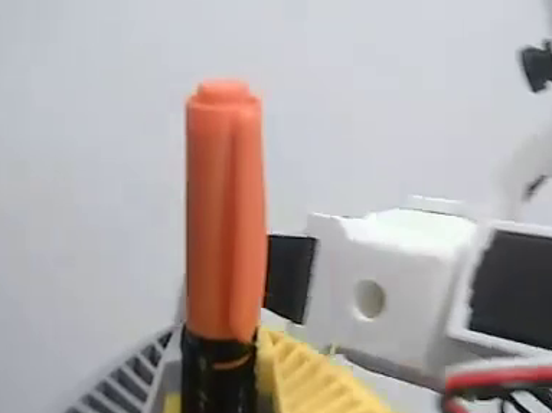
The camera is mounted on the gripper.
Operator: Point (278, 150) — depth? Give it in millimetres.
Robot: Depth: 872 millimetres.
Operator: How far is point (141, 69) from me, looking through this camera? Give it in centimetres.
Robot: Around 103 centimetres.
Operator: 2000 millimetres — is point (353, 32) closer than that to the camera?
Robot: Yes.
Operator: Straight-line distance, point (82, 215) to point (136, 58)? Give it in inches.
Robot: About 11 inches.
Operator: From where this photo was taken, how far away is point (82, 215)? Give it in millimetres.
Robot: Approximately 1008 millimetres.
